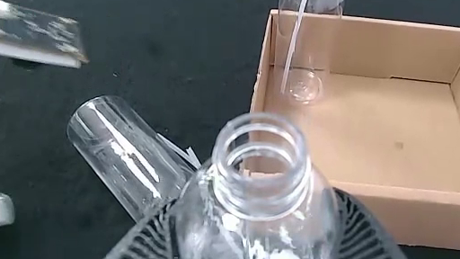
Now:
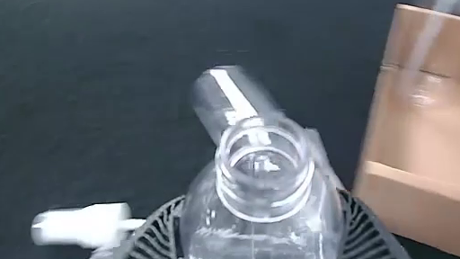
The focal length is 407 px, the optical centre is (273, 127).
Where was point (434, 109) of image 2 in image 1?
[313, 103]
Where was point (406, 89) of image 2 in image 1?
[287, 88]
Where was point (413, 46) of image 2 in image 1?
[284, 47]
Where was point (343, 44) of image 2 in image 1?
[225, 52]
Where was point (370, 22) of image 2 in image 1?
[249, 27]
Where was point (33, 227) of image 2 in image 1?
out of view
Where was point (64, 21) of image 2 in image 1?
out of view
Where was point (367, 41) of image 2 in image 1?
[248, 46]
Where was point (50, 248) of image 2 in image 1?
out of view
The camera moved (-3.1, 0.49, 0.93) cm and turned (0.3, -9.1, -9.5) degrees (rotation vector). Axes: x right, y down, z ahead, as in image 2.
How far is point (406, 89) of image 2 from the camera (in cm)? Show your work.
Match in image 1: (287, 88)
Lens distortion: small
Without the rotation = (287, 88) rotated by (-0.3, 9.1, 9.5) degrees = (359, 98)
Shift in x = 359 - 406 = -47 px
Pixels from centre = 359 - 273 = 86 px
Depth = (focal length × move right - pixels from centre × move ahead) / shift = (407 × (-3.1) - 86 × 0.93) / (-47) = (-1261.7 - 79.98) / (-47) = -1341.68 / (-47) = 28.5 cm
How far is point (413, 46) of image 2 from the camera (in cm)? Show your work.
Match in image 1: (284, 47)
Lens distortion: small
Without the rotation = (284, 47) rotated by (-0.3, 9.1, 9.5) degrees = (362, 56)
Shift in x = 362 - 413 = -51 px
Pixels from centre = 362 - 273 = 89 px
Depth = (focal length × move right - pixels from centre × move ahead) / shift = (407 × (-3.1) - 89 × 0.93) / (-51) = (-1261.7 - 82.77) / (-51) = -1344.47 / (-51) = 26.4 cm
